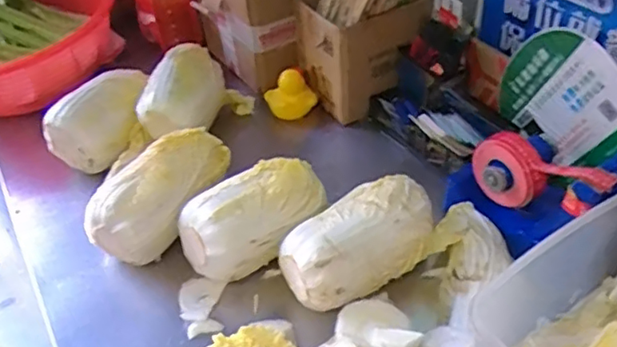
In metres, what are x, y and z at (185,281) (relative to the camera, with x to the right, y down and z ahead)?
(-0.139, 0.123, 0.687)

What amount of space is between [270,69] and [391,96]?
18.5 centimetres

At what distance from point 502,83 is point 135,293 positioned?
50.0 centimetres

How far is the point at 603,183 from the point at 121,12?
2.664 feet

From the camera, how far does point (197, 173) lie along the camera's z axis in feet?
2.332

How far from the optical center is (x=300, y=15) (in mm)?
846

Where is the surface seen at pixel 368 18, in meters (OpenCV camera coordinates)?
(0.076, -0.197, 0.772)

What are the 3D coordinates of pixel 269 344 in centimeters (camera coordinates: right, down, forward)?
(-3.4, 14.8, 52.7)

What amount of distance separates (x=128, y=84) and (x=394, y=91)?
0.362 meters

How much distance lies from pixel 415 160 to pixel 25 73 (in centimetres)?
56.2

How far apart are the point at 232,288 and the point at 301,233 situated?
0.378ft

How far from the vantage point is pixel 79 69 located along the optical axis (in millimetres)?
957

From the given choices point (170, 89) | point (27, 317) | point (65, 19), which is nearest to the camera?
point (170, 89)

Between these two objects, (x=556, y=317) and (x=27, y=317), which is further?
(x=27, y=317)

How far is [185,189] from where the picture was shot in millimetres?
693

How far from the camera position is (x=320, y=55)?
2.727 ft

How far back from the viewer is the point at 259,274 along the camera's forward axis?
684 millimetres

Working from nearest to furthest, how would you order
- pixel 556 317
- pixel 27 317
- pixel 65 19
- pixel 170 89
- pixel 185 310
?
pixel 556 317 → pixel 185 310 → pixel 170 89 → pixel 65 19 → pixel 27 317

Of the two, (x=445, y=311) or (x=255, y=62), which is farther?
(x=255, y=62)

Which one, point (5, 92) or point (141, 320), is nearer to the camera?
point (141, 320)

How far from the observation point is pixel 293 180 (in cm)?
67.1

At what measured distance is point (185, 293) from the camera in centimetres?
67.2

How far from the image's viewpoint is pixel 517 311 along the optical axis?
0.541 metres
